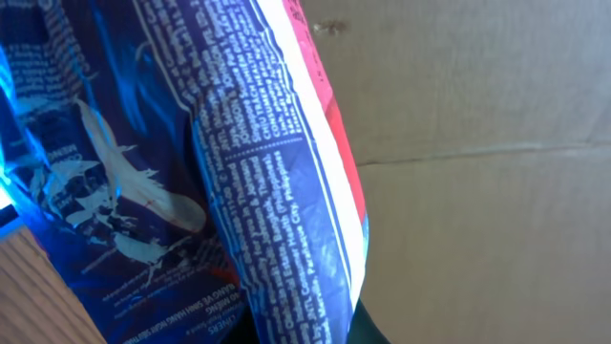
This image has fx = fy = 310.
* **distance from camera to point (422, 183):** 9.9 inches
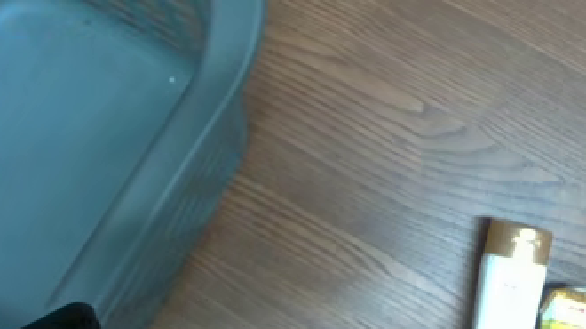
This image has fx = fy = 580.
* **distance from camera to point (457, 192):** 17.8 inches
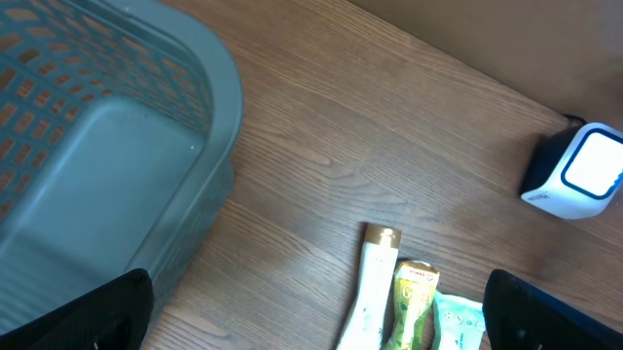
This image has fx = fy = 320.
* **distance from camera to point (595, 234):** 19.4 inches
